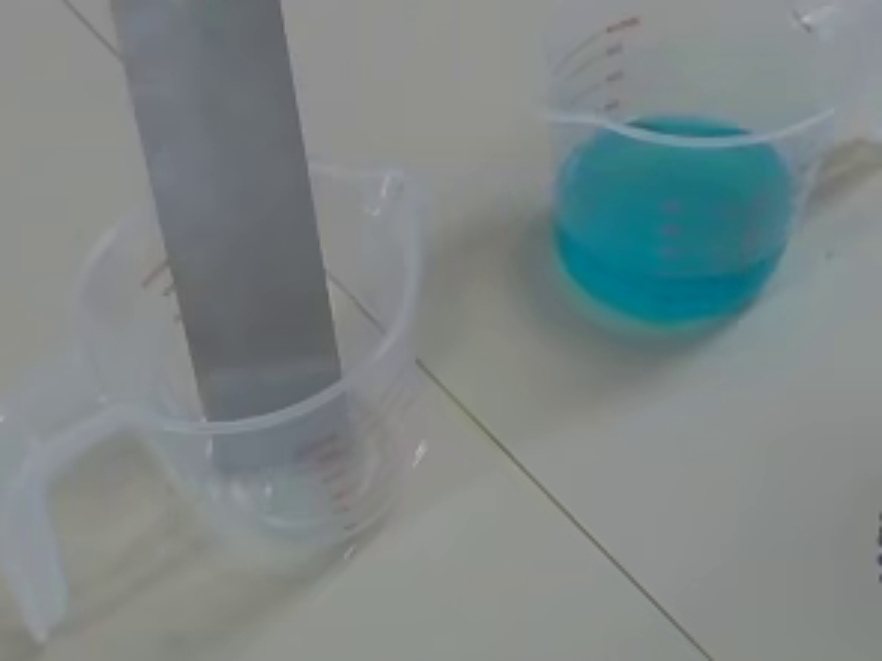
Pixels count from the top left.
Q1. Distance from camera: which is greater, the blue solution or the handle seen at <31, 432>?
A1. The blue solution, by depth.

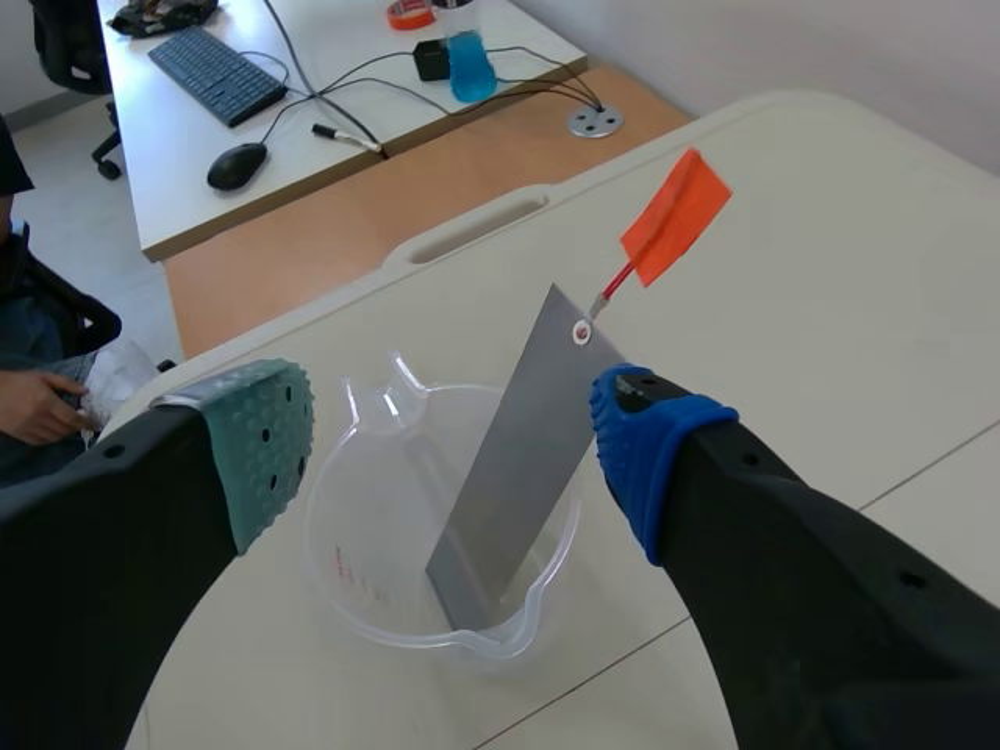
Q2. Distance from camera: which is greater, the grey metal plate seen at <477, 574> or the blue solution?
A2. The blue solution, by depth.

